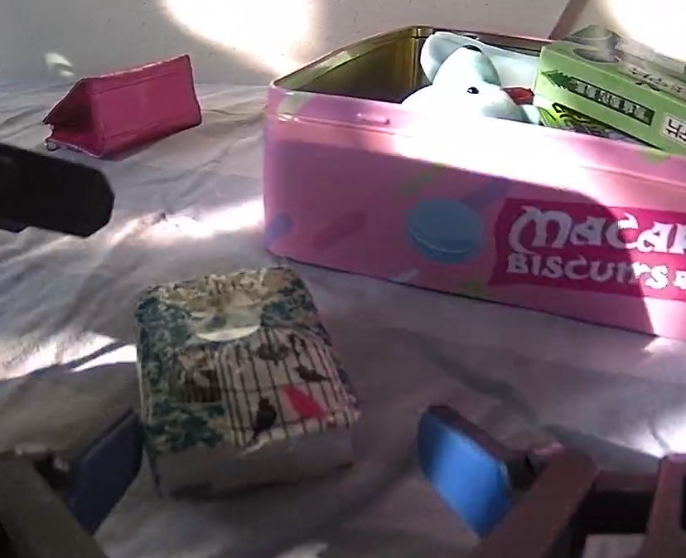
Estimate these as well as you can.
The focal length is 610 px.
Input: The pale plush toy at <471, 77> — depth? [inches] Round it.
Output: Approximately 12 in.
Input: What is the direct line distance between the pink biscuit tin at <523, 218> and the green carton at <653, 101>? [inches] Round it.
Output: Approximately 4 in.
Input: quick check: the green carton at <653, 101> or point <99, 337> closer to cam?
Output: Point <99, 337>.
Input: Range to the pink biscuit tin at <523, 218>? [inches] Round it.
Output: Approximately 8 in.
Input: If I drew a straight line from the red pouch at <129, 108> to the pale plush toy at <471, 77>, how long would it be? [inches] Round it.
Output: Approximately 8 in.
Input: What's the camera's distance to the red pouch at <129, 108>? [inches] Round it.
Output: Approximately 15 in.
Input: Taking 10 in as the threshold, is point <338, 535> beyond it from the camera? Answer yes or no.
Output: No.
